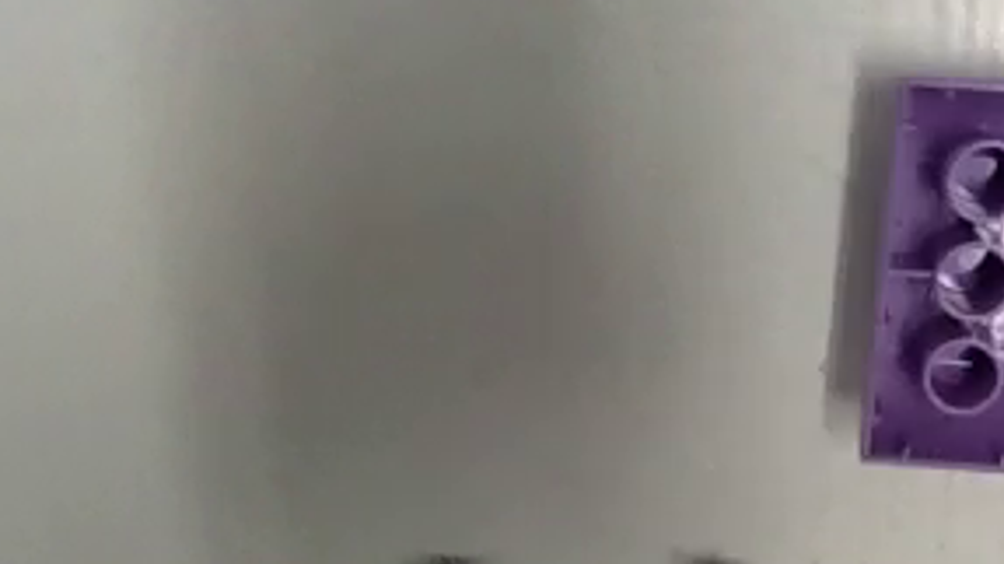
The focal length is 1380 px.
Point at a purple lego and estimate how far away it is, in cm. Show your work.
Position in the image: (991, 152)
Opposite edges: (962, 463), (1002, 83)
Apparent span = √((1002 - 962)² + (463 - 83)²) = 382 px
Real span ≈ 6.3 cm
Distance from the camera = focal length · real span / apparent span = 1380 · 6.3 / 382 = 22.8 cm
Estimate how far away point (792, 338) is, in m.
0.250
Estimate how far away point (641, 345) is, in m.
0.253
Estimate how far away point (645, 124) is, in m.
0.240
